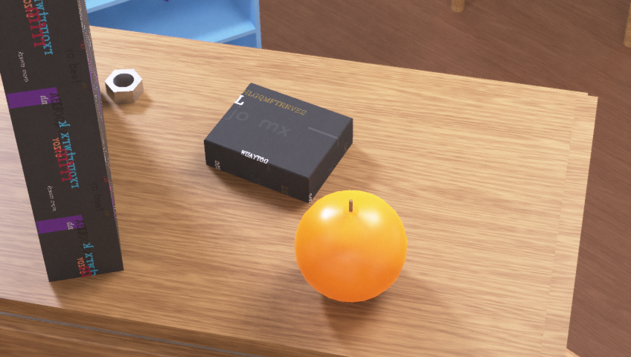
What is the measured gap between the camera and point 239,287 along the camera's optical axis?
3.329ft

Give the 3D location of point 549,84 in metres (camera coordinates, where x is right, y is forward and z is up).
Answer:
(0.486, 3.001, 0.195)

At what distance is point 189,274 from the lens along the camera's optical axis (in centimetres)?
102.4

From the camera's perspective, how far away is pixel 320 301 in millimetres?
1005

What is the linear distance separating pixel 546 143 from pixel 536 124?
0.02m

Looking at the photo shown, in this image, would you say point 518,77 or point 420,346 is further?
point 518,77

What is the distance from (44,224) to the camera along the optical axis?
0.98m

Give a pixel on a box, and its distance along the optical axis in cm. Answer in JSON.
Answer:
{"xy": [279, 142], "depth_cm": 107.5}

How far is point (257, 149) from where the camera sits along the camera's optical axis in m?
1.07

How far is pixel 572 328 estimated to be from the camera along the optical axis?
2562mm

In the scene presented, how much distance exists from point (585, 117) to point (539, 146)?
49 millimetres

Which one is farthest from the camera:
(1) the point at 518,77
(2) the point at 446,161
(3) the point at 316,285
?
(1) the point at 518,77

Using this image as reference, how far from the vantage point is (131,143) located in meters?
1.11

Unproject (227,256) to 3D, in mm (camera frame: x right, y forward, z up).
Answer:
(-63, 1035, -56)

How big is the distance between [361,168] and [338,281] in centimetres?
15.3

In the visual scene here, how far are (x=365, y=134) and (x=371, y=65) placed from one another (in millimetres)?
80

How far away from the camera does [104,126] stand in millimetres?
1113

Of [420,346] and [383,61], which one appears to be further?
[383,61]
